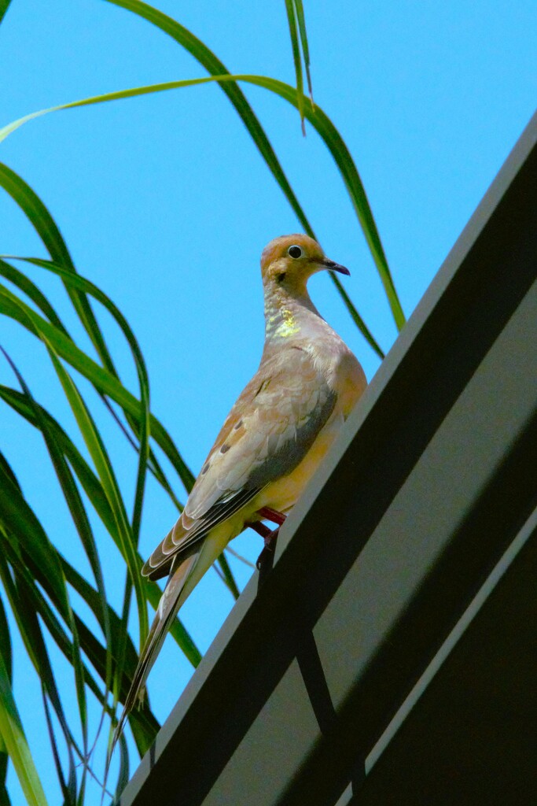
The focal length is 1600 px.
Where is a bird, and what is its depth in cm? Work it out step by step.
Location: (260, 435)
Endpoints: (119, 733), (340, 266)
Size in pixels = √((340 - 119)² + (733 - 266)²) = 517 px
Physical size ≈ 27.0 cm
Depth = focal length · physical size / size in pixels = 1600 · 27.0 / 517 = 83.6 cm
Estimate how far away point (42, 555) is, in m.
0.664
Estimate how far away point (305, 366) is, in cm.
86.8
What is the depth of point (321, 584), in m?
0.576
